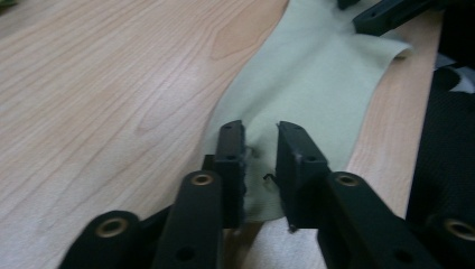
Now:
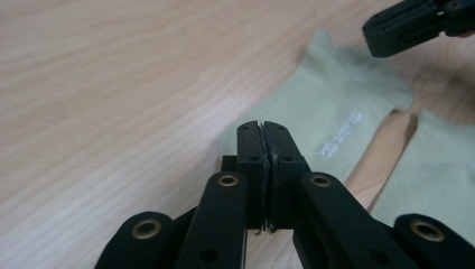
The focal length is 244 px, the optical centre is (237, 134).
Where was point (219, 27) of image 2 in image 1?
out of view
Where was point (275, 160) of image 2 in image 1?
on the gripper
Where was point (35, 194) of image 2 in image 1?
out of view
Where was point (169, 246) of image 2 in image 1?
on the gripper
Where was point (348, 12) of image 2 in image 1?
out of view
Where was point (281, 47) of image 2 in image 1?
out of view
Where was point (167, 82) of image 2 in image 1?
out of view
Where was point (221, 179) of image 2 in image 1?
on the gripper
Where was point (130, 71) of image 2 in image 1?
out of view
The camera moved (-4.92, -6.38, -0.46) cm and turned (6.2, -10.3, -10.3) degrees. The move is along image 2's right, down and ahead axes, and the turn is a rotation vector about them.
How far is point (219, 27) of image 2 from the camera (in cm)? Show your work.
In image 1: out of view, so can't triangulate
Depth by eye ≈ 21.8 cm
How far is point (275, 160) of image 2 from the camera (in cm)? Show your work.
In image 1: it moves with the camera, so can't triangulate
Depth by eye ≈ 8.3 cm
